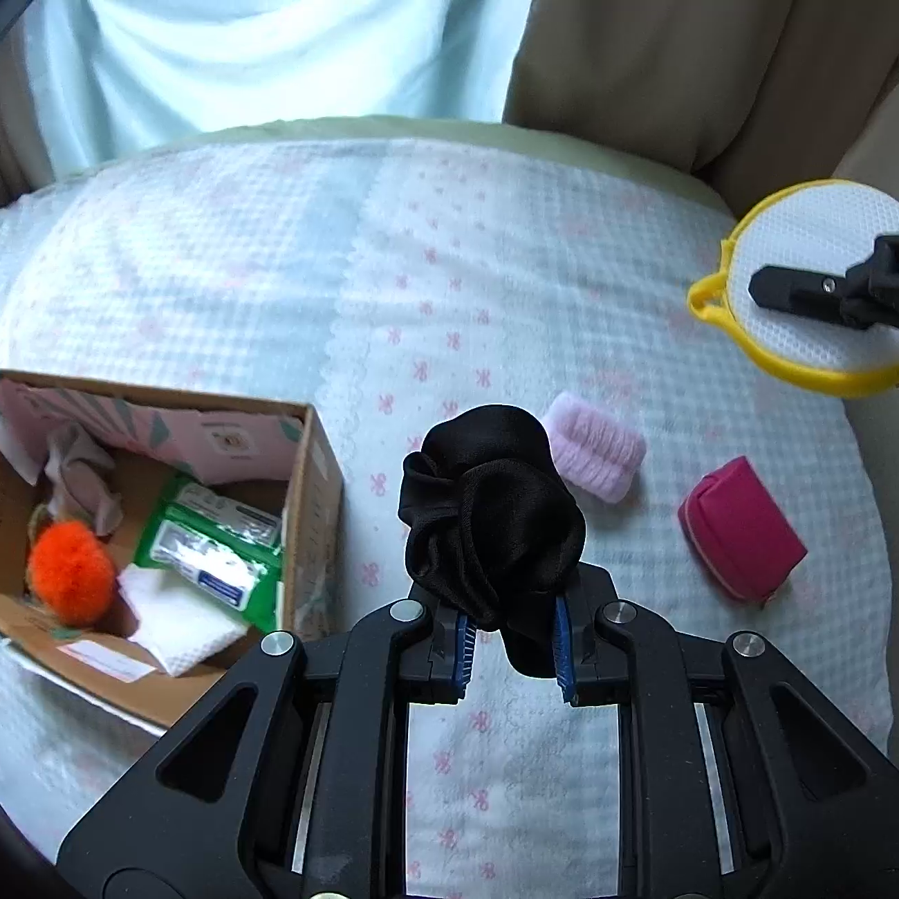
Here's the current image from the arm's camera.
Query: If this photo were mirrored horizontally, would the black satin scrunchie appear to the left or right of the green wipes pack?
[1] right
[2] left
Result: 2
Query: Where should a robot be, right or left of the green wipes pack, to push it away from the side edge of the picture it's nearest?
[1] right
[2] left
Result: 2
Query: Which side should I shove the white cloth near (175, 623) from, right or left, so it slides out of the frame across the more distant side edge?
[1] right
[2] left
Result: 2
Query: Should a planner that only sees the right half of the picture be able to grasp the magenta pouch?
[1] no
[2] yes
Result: 2
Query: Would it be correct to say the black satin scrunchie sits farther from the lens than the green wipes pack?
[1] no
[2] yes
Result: 1
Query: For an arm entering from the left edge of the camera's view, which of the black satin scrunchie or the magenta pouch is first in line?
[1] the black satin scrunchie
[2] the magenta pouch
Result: 1
